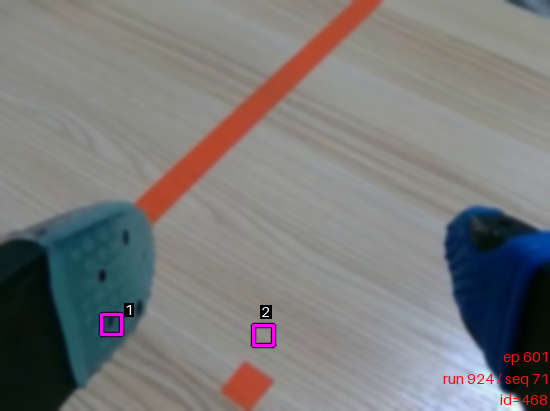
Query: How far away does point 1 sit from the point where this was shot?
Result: about 12.4 cm
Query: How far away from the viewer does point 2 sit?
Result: about 31.2 cm
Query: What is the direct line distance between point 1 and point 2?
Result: about 19.5 cm
